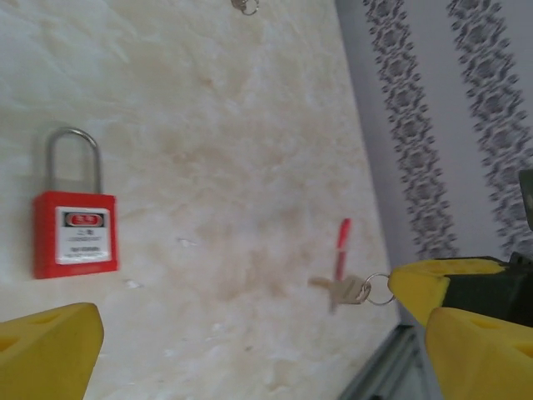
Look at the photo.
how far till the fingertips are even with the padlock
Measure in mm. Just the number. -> 83
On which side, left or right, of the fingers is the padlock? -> left
